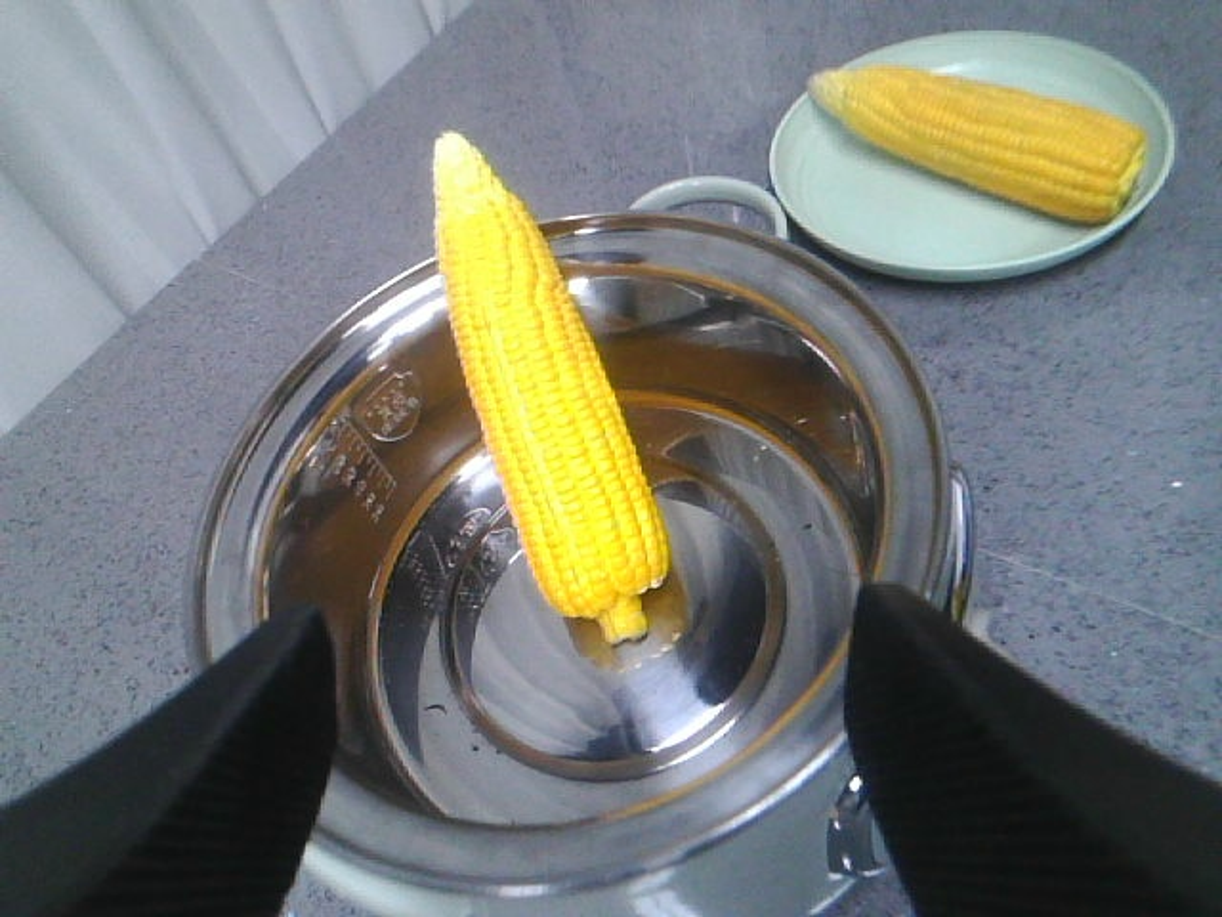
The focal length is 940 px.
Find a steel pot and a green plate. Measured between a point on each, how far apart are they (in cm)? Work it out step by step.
Steel pot: at (921, 440), depth ~ 27.2 cm
Green plate: at (919, 220), depth ~ 50.2 cm
Gap across the image ~ 13.7 cm
Depth gap = 50.2 - 27.2 = 23.0 cm
Distance = sqrt(gap across the image**2 + depth gap**2) = sqrt(13.7**2 + 23.0**2) = 26.8 cm
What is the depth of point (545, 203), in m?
0.594
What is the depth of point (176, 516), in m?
0.503
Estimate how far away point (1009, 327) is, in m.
0.448
